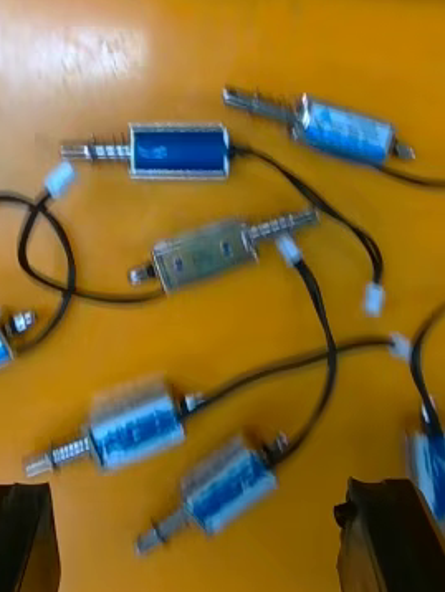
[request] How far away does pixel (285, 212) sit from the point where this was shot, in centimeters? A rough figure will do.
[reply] Somewhere near 21 centimeters.
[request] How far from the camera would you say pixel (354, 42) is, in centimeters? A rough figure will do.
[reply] Approximately 20 centimeters.
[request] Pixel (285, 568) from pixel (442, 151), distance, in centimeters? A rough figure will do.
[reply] About 15 centimeters, straight-line.
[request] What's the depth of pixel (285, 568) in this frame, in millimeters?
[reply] Looks like 232 millimeters.
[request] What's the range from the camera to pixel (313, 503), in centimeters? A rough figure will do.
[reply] That's 23 centimeters.
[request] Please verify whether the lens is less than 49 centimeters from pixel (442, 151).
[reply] Yes
